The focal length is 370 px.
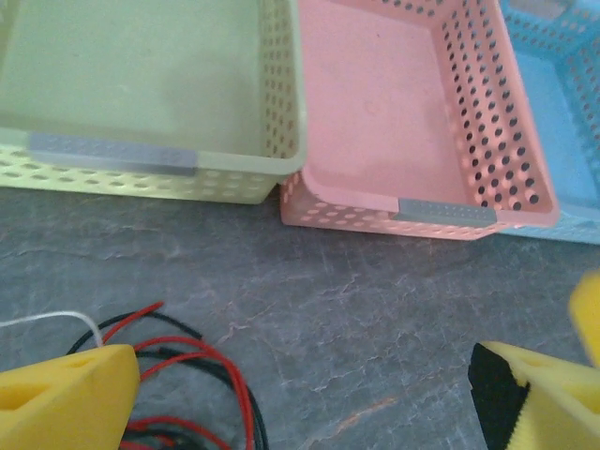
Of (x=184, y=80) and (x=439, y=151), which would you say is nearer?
(x=184, y=80)

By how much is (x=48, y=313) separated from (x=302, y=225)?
0.181 metres

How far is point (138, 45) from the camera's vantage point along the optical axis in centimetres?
30.6

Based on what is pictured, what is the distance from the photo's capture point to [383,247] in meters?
0.321

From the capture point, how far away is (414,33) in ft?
1.410

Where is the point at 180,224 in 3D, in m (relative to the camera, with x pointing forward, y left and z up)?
(0.271, 0.085, 0.001)

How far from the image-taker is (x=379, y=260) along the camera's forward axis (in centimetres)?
31.5

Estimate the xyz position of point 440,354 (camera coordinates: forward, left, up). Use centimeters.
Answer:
(30.3, -12.0, -10.7)

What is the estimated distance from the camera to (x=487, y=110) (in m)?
0.351

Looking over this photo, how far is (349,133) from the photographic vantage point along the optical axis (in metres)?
0.346

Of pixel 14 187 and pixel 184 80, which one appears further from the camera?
pixel 184 80

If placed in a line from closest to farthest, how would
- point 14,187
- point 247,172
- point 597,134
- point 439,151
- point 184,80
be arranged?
point 247,172, point 14,187, point 184,80, point 439,151, point 597,134

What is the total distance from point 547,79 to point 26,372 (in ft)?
2.025

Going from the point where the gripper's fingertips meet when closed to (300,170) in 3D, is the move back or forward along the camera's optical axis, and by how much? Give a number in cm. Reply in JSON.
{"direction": "forward", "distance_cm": 12.9}

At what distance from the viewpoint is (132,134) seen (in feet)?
0.914

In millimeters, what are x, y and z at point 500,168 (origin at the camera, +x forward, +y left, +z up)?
(330, -184, 52)

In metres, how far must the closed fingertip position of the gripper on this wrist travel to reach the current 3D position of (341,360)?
0.197

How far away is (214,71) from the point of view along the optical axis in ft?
1.055

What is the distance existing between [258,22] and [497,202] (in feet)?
0.926

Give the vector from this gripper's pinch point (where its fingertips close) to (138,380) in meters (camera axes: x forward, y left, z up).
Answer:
(0.005, 0.043, -0.007)

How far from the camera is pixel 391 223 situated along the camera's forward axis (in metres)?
0.290

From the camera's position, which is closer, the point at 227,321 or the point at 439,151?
the point at 227,321

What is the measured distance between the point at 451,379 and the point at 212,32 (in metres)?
0.367

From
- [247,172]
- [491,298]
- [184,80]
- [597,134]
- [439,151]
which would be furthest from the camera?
[597,134]

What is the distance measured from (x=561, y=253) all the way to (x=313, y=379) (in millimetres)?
310

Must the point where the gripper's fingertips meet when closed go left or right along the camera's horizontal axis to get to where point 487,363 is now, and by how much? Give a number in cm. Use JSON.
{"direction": "right", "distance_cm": 4.3}

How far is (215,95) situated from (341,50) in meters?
0.153
